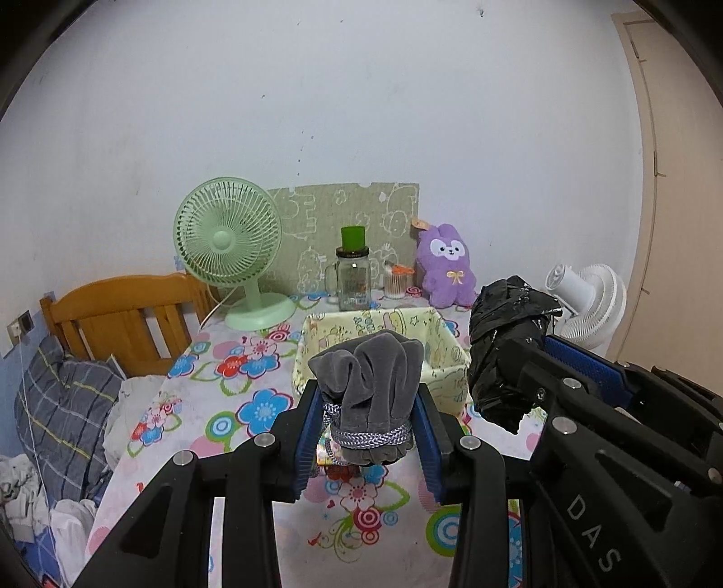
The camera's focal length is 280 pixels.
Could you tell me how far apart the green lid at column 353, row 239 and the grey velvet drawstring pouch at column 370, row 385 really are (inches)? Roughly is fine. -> 19
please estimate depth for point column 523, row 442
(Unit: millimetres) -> 283
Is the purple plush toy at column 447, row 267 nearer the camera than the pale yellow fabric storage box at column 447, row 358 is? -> No.
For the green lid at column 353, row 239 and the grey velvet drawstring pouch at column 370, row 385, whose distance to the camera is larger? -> green lid
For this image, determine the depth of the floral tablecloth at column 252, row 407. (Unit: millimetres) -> 360
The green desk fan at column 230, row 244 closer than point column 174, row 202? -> Yes.
